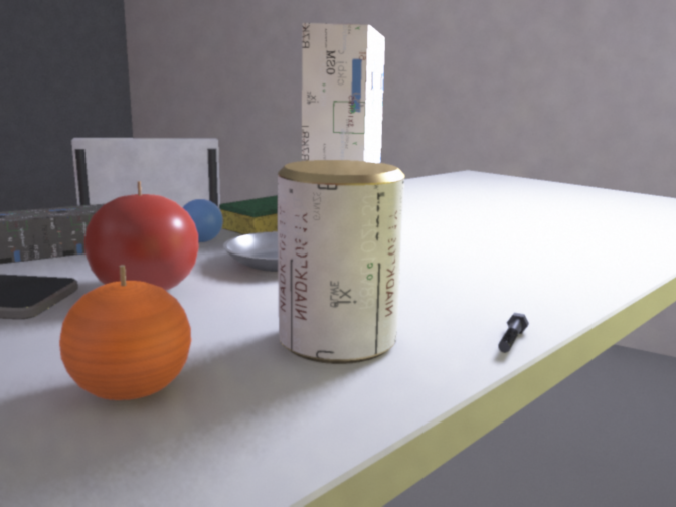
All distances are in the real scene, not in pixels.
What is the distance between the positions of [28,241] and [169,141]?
4.727 ft

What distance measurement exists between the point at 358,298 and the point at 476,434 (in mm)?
97

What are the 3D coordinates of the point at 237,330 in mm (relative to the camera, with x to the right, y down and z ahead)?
(-65, 50, 411)

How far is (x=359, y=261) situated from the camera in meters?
0.345

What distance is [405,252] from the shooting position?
1.978 ft

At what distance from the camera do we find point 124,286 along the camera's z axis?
0.314 meters

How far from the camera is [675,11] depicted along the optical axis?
7.299 ft

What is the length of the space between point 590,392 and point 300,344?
2078 millimetres

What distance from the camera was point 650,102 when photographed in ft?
7.642

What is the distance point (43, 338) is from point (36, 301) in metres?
0.050

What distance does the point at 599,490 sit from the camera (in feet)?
5.420

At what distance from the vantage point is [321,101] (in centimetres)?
58.0

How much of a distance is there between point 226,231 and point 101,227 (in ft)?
0.779

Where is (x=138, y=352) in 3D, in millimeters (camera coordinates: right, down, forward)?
(-93, 46, 295)

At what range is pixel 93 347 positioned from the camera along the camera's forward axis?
0.958ft

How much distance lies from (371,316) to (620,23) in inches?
94.57

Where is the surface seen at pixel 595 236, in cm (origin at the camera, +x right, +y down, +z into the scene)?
(28.3, -1.8, 68.2)

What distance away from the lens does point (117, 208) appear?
0.443 m
